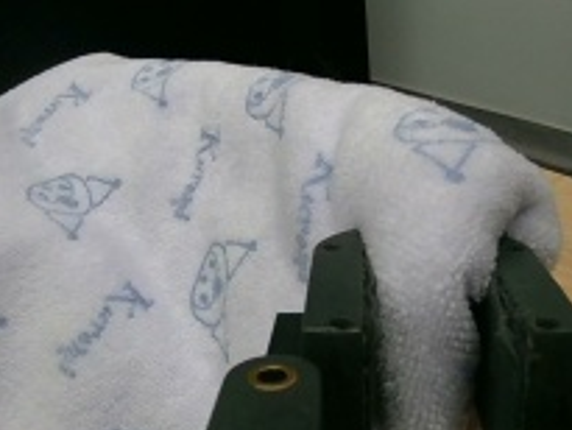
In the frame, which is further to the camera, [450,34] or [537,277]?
[450,34]

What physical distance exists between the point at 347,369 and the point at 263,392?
0.012 meters

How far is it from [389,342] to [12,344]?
95mm

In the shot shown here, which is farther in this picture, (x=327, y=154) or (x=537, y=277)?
(x=327, y=154)

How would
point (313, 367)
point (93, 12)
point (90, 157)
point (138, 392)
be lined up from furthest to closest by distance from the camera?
point (93, 12) > point (90, 157) > point (138, 392) > point (313, 367)

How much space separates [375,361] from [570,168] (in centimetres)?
154.2

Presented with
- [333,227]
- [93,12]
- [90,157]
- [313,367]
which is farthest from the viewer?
[93,12]

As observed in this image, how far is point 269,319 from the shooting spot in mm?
119

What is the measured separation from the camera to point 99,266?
6.02 inches

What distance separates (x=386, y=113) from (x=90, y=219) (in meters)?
0.088

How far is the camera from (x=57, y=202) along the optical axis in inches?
6.68

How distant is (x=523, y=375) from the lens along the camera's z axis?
0.071m

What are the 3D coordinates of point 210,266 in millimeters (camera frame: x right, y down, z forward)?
(-17, 12, 142)

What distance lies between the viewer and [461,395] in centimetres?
8.4

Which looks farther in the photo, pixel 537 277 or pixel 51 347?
pixel 51 347

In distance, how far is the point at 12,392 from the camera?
0.138m

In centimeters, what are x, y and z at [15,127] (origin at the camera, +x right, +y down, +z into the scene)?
(-7.8, -2.5, 18.9)

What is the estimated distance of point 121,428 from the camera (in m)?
0.126

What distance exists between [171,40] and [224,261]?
1.048 m

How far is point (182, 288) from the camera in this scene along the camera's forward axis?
0.143 meters

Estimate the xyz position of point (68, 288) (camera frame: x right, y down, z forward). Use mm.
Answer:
(-50, 18, 149)

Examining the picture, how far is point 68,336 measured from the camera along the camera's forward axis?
0.142 meters
